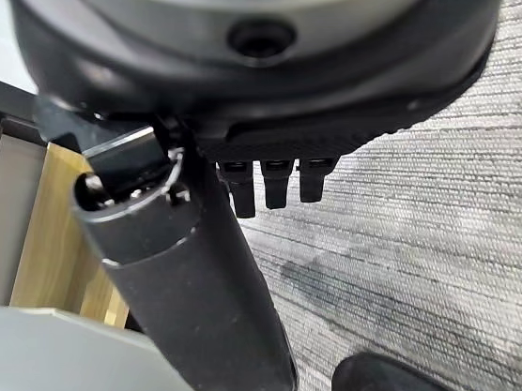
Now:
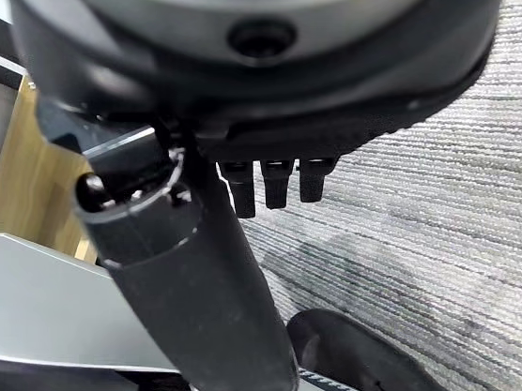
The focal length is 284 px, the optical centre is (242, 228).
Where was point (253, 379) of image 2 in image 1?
on the gripper
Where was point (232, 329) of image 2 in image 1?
on the gripper
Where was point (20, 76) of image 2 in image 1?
hidden
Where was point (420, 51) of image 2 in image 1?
on the gripper
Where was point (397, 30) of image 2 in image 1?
on the gripper
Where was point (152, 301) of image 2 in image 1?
on the gripper
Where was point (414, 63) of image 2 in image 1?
on the gripper
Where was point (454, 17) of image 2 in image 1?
on the gripper
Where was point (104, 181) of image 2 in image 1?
on the gripper
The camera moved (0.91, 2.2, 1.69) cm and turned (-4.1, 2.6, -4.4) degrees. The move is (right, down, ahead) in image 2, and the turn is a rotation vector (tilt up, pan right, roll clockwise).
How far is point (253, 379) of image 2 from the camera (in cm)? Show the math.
Same point in image 1: it moves with the camera, so can't triangulate
Depth ≈ 7.5 cm
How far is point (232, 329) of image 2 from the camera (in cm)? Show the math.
Same point in image 1: it moves with the camera, so can't triangulate
Depth ≈ 6.6 cm
